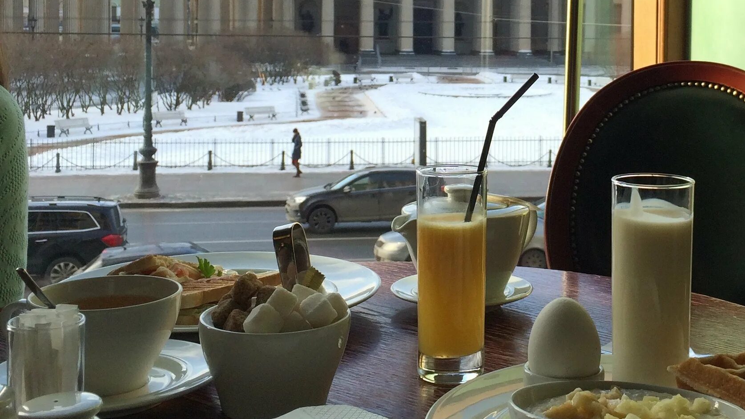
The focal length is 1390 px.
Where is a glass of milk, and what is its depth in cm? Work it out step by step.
Location: (649, 274)
Endpoints: (643, 383), (654, 175)
Span in pixels = √((654 − 643)² + (383 − 175)²) = 208 px
True span ≈ 14.5 cm
Depth = focal length × true span ÷ span in pixels = 1390 × 14.5 ÷ 208 = 96.9 cm
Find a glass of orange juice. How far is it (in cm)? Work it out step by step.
Location: (451, 272)
Endpoints: (449, 382), (451, 166)
Span in pixels = √((451 − 449)² + (382 − 166)²) = 216 px
True span ≈ 15.3 cm
Depth = focal length × true span ÷ span in pixels = 1390 × 15.3 ÷ 216 = 98.5 cm
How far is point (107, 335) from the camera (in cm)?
89.3
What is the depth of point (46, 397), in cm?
71.8
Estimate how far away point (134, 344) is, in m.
0.906
